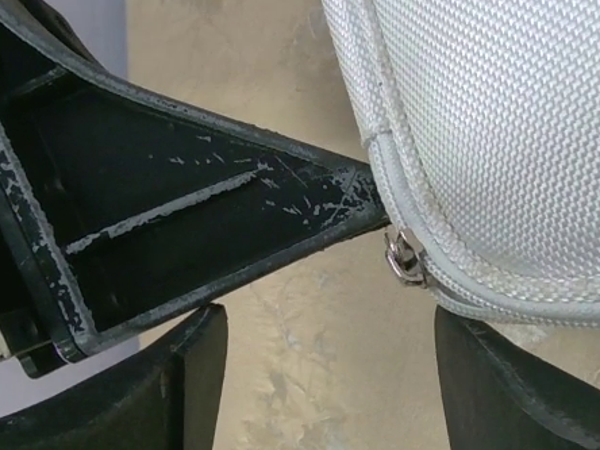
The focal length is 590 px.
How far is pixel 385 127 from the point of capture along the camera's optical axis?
126 millimetres

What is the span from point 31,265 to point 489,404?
9.8 centimetres

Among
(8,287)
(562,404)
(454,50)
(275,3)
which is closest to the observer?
(562,404)

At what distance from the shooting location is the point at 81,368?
478 millimetres

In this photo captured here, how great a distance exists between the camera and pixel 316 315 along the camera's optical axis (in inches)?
11.80

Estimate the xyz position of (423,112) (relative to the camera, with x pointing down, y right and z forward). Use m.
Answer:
(-0.022, 0.025, 0.116)

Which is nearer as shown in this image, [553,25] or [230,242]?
[553,25]

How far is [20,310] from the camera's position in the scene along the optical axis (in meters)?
0.126

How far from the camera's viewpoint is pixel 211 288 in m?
0.136

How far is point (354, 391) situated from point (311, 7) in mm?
182

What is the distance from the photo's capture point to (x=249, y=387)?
14.24 inches

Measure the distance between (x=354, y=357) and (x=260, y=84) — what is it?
0.484ft

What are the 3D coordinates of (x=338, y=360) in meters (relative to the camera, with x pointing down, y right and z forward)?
(0.068, 0.020, 0.291)

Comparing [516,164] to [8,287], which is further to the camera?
[8,287]

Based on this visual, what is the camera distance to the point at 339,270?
0.281 meters

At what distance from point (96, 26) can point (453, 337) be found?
1.297ft

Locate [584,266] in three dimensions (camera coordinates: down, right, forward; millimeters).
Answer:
(7, 46, 92)

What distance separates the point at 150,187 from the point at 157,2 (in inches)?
11.16

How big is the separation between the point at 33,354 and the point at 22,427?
62 mm

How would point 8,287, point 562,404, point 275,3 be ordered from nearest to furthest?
point 562,404
point 8,287
point 275,3

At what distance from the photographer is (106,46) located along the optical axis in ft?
1.443

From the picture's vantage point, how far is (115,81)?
0.448 ft
